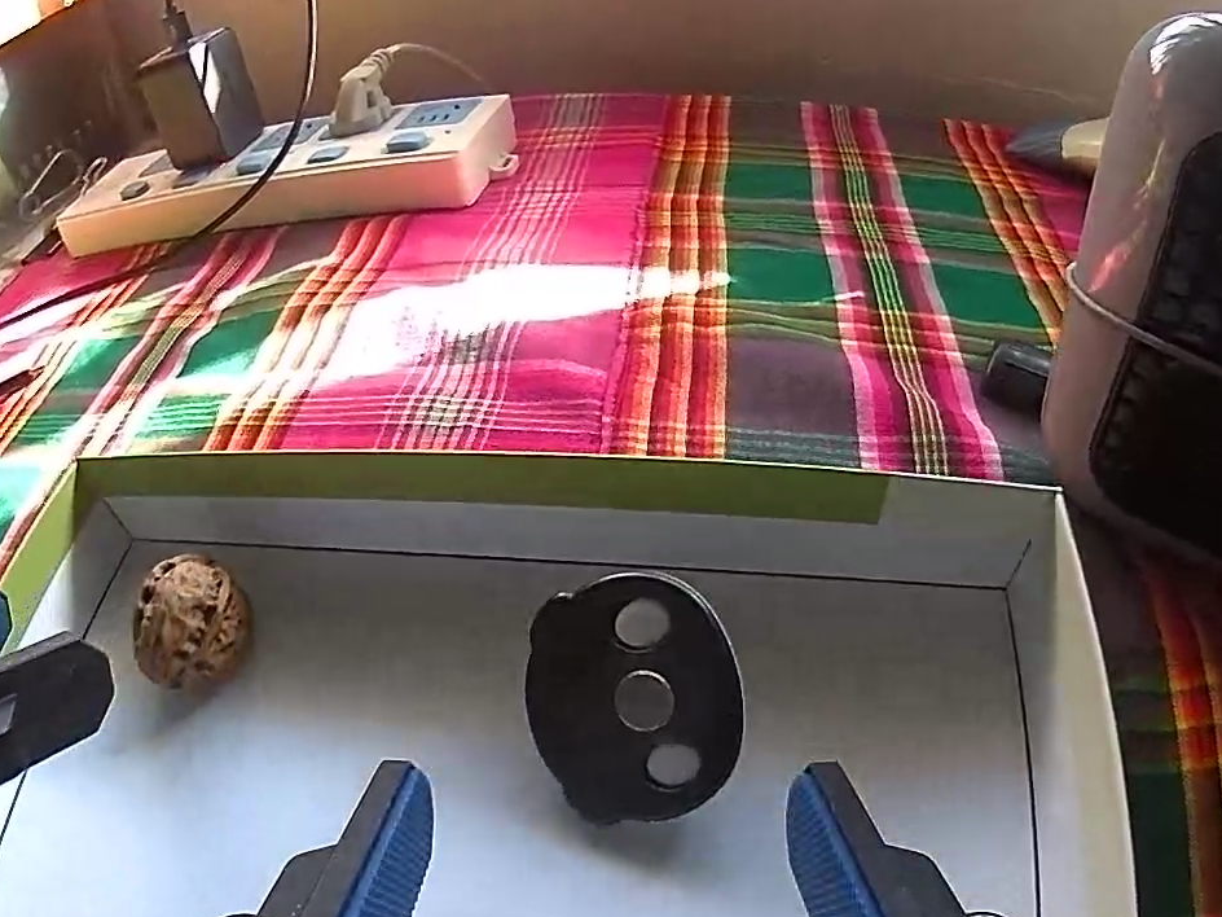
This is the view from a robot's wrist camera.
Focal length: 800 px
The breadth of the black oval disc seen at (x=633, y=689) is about 0.040 m.
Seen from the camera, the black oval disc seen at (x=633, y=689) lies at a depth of 0.143 m.
